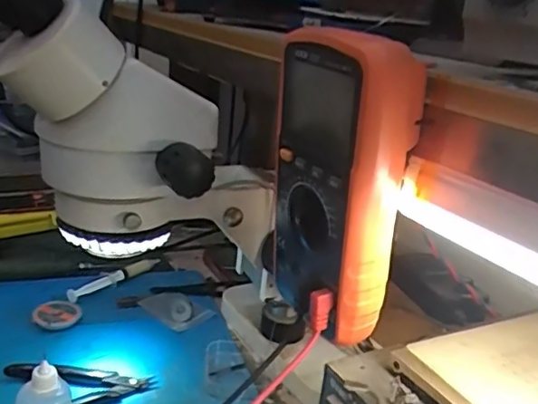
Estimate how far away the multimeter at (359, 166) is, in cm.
33.5
